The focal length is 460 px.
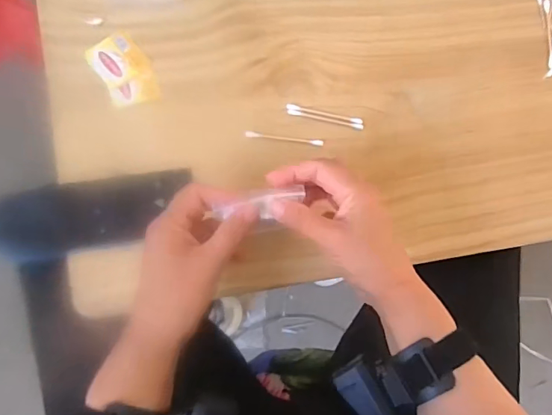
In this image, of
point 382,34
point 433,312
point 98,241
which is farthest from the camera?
point 382,34

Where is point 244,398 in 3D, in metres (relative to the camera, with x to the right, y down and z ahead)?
(-0.031, 0.191, 0.455)

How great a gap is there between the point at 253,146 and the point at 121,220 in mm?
132

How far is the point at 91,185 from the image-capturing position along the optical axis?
1.353 feet

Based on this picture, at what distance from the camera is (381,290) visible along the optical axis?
30.6cm

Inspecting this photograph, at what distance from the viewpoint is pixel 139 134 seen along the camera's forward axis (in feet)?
1.397

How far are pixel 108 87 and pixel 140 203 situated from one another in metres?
0.105

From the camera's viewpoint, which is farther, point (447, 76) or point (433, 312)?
point (447, 76)

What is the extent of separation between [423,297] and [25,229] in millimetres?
328

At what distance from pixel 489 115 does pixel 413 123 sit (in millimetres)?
82

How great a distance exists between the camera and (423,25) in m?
0.462

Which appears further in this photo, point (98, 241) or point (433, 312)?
point (98, 241)

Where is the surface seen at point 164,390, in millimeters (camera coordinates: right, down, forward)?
(-72, 120, 304)

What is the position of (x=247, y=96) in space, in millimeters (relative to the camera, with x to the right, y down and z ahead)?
(-25, -102, 438)

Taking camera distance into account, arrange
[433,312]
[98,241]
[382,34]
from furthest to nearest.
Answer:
[382,34] → [98,241] → [433,312]

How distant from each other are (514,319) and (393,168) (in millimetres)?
203

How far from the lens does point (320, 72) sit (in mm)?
450

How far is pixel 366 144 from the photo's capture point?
43.7 cm

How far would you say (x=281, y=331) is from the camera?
89.6 centimetres

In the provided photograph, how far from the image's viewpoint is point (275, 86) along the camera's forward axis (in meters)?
0.442

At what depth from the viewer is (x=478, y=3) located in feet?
1.538

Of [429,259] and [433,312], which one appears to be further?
[429,259]

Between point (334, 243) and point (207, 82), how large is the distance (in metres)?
0.211
